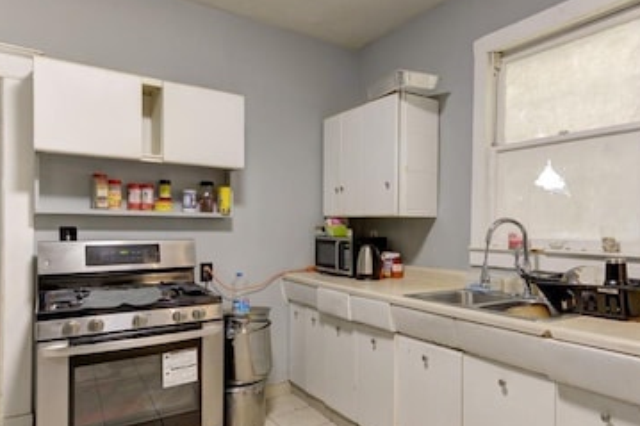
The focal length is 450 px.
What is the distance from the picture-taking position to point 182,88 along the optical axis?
8.97 ft

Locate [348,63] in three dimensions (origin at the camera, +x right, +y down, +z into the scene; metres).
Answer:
(0.26, -1.17, 3.66)

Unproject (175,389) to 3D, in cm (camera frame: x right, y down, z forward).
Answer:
(-67, 85, 222)

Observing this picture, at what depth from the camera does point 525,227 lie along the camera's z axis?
2279mm

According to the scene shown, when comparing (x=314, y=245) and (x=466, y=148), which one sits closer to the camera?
(x=466, y=148)

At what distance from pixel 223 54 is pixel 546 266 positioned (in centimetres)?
242

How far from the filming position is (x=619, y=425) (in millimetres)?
1227

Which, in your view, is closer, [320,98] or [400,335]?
[400,335]

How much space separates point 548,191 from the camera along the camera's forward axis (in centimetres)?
220

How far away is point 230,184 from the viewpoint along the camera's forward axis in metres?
3.10

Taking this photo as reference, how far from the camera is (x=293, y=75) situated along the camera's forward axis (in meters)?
3.41

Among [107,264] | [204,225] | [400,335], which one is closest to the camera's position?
[400,335]

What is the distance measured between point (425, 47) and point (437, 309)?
6.20 ft

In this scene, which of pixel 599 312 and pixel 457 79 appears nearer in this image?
pixel 599 312

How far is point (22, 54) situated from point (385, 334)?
2.33 meters

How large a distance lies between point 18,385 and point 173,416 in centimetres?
89

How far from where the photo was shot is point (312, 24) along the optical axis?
10.8 feet

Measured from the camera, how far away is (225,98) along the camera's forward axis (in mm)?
2851

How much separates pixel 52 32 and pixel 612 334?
3048mm

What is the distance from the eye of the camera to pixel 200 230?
3.00 meters

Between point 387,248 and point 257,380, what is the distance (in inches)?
49.6

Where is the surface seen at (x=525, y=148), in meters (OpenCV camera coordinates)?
(1.11, -0.34, 2.32)

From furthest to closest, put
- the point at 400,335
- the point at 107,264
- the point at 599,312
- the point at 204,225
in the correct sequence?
the point at 204,225, the point at 107,264, the point at 400,335, the point at 599,312
